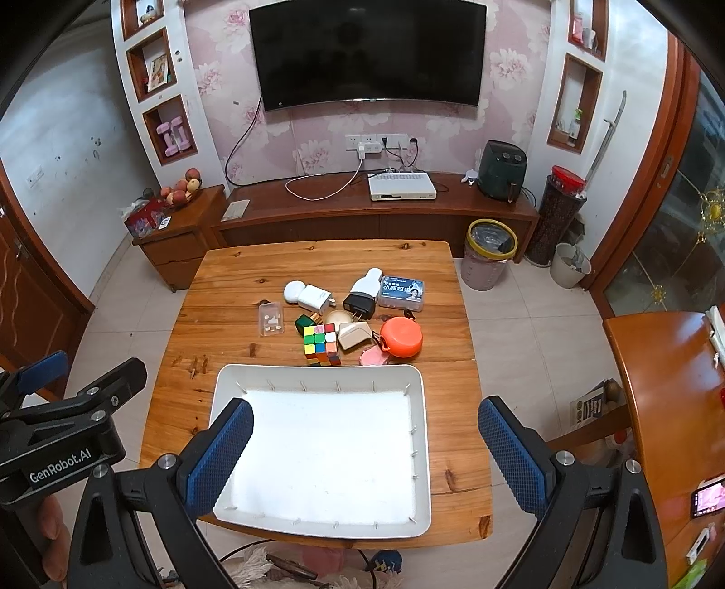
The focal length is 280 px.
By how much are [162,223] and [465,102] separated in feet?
5.385

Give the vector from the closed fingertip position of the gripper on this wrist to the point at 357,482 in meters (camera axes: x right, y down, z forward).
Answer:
(-0.015, 0.209, 0.244)

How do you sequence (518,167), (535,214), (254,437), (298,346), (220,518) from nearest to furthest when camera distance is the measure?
(220,518) < (254,437) < (298,346) < (518,167) < (535,214)

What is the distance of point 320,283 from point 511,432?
0.544 meters

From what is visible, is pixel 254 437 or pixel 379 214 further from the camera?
pixel 379 214

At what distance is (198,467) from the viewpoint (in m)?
0.068

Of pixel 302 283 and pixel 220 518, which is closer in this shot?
pixel 220 518

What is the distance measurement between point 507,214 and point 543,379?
0.832 m

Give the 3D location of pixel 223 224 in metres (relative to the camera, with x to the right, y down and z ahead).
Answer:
(-0.734, -0.491, 1.240)

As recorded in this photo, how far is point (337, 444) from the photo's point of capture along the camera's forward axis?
408 millimetres

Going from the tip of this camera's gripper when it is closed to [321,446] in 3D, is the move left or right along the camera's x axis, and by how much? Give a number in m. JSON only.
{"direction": "left", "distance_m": 0.072}

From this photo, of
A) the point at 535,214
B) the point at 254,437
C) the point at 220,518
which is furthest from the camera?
the point at 535,214

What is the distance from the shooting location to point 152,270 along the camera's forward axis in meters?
1.599

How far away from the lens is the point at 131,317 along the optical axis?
137.4 centimetres

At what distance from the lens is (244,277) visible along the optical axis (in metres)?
0.612

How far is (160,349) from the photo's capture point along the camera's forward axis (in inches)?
48.65

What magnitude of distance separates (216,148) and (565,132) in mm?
1993

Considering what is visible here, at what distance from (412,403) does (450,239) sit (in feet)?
3.837

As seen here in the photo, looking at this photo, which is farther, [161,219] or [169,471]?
[161,219]

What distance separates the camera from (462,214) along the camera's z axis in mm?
1230

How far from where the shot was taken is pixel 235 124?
1.100 meters

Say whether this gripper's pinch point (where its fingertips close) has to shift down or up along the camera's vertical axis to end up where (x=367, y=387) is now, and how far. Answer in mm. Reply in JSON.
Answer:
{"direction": "down", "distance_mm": 74}

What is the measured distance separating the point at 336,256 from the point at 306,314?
0.170m

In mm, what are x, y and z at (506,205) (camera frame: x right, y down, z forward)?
(736, -607, 1254)

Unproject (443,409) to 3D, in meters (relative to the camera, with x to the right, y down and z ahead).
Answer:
(0.127, 0.148, 0.437)

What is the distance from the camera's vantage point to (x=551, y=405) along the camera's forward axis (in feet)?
3.378

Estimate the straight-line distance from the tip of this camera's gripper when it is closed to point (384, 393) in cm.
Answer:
33.7
